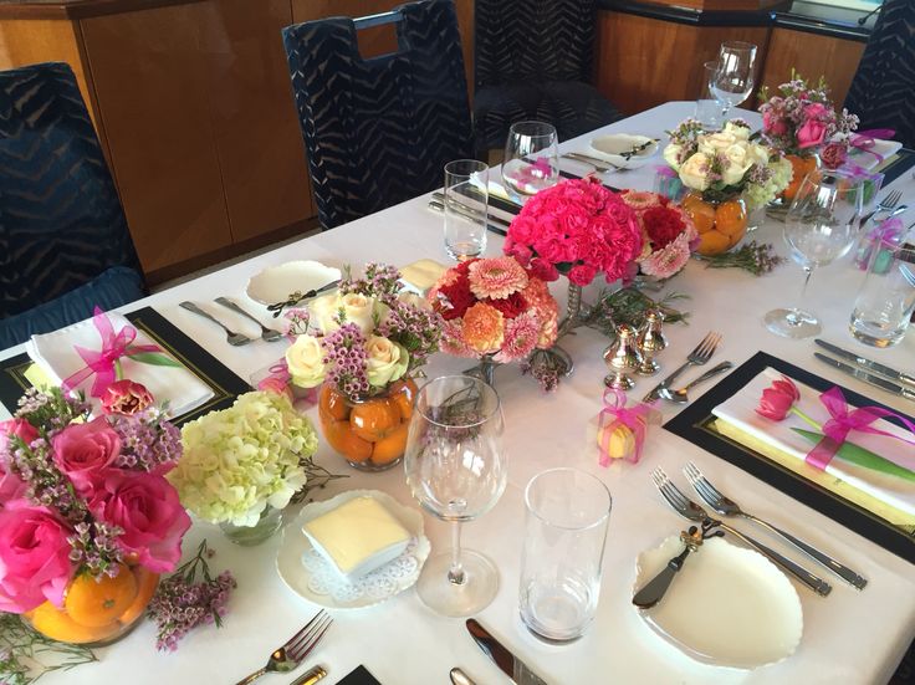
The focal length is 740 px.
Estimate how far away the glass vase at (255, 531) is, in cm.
82.1
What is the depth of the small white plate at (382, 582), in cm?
78.7
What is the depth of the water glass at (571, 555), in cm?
75.7
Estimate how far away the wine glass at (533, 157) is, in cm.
142.9
